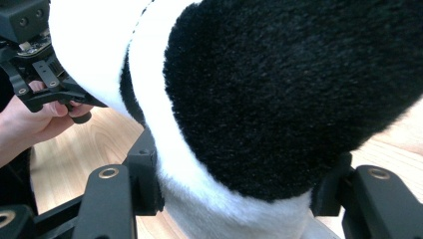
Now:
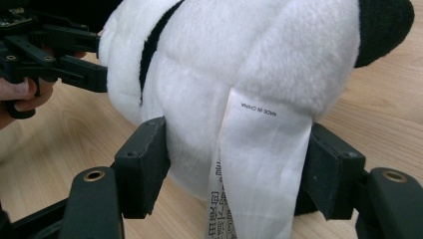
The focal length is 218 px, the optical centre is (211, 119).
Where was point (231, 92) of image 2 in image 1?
moved
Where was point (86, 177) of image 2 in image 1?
on the gripper
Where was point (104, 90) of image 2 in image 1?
moved
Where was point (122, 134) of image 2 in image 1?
hidden
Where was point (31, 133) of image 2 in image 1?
[63, 144]
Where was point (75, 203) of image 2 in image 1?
on the gripper
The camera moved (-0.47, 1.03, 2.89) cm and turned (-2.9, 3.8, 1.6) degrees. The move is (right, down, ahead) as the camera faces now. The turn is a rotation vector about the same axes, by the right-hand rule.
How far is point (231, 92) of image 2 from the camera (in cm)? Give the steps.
In image 1: it moved, so can't triangulate
Depth ≈ 7.9 cm
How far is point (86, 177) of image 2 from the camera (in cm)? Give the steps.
In image 1: it moves with the camera, so can't triangulate
Depth ≈ 6.3 cm
